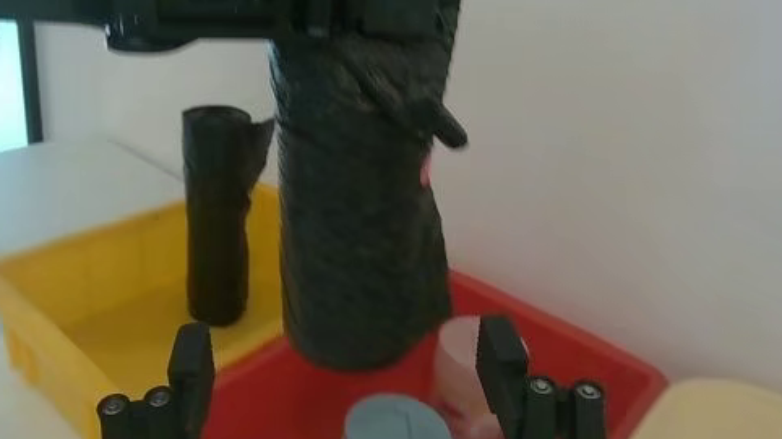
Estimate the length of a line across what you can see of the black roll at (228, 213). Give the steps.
Real span ≈ 16.1 cm
Edges: (228, 107), (228, 323)
Span in pixels = 323 - 107 = 216 px
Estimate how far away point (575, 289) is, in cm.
44.5
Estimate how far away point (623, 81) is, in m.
0.392
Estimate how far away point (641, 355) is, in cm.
42.5
